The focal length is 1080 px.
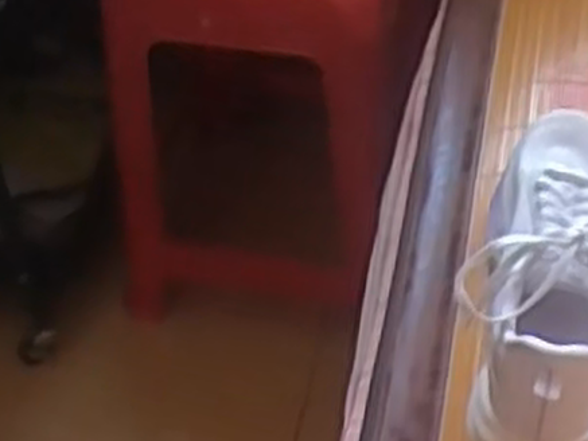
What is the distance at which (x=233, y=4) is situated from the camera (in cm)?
112.1

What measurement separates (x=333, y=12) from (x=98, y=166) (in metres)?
0.44

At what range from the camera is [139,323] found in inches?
57.86

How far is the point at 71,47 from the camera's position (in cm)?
155.4

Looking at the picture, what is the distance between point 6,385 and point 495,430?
938 mm

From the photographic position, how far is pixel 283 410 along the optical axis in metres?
1.50

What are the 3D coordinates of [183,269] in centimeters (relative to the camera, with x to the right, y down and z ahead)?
(-15.1, 6.9, 149.6)

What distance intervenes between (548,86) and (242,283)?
74.1 centimetres

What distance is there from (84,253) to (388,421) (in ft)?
2.65

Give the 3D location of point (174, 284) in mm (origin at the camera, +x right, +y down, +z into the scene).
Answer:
(-165, 90, 1505)

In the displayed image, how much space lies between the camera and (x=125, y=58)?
1180 millimetres

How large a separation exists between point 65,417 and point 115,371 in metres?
0.09

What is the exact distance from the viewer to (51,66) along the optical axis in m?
1.56

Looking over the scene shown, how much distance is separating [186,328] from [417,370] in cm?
83.5

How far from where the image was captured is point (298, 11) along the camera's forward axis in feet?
3.65

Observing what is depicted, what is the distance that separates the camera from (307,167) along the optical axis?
4.994 feet

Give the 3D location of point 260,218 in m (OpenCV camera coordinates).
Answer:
(-0.047, -0.002, 1.552)

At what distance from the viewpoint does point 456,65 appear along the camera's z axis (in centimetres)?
92.9
